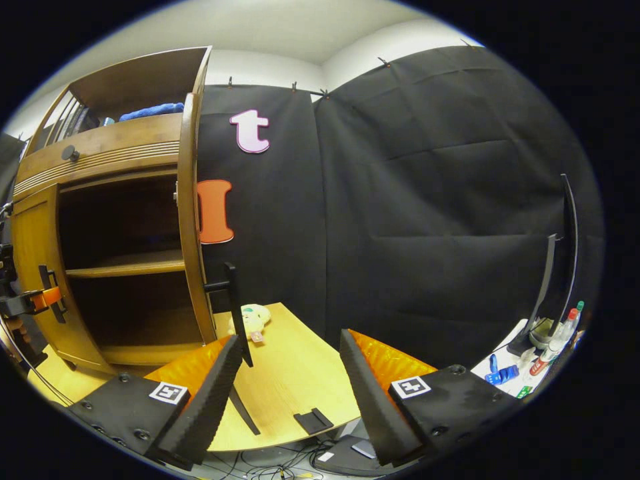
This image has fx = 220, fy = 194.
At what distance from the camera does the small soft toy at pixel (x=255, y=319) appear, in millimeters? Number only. 490
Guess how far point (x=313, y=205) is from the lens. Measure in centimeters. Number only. 93.5
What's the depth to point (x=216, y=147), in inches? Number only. 27.9
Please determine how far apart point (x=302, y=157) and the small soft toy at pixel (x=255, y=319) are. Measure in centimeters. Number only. 77.7
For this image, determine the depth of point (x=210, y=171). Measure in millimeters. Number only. 706
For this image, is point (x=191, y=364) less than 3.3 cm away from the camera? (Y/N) N
